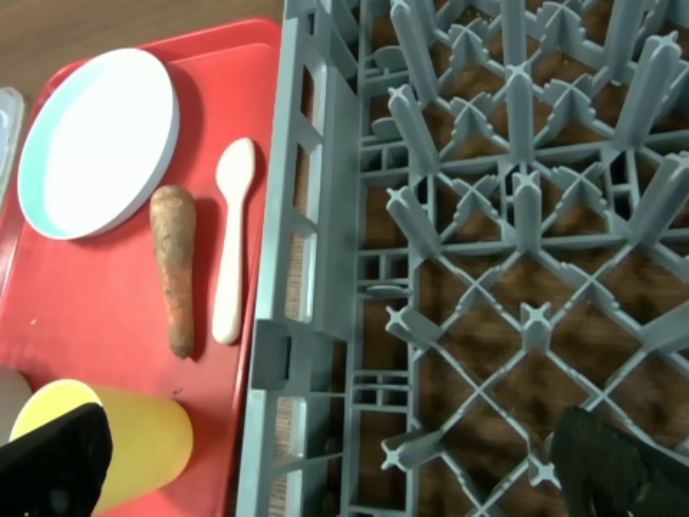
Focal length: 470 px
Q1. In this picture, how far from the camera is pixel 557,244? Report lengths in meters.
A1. 0.248 meters

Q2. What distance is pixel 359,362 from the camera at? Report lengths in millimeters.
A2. 276 millimeters

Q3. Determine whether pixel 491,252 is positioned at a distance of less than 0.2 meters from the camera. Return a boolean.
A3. false

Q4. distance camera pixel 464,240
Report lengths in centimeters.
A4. 27.4 centimeters

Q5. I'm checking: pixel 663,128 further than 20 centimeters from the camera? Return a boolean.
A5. true

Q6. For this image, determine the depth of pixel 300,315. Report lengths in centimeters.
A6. 23.4 centimeters

